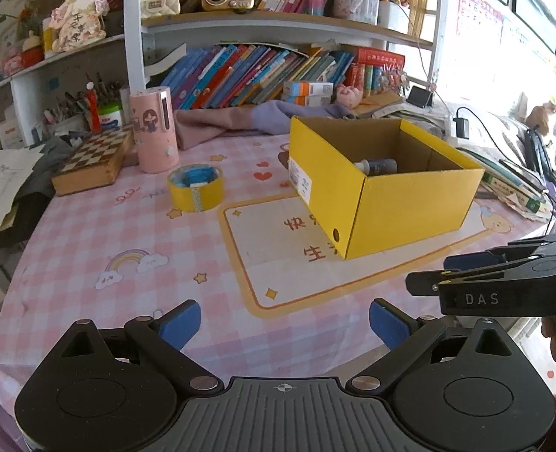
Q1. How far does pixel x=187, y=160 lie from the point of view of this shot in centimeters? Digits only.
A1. 56.2

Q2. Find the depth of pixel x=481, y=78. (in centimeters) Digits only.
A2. 116.4

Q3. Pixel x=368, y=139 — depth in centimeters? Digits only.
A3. 49.0

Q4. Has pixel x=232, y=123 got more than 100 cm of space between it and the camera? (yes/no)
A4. no

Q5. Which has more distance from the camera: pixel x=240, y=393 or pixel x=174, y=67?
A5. pixel x=174, y=67

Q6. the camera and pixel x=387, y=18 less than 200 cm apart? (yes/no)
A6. yes

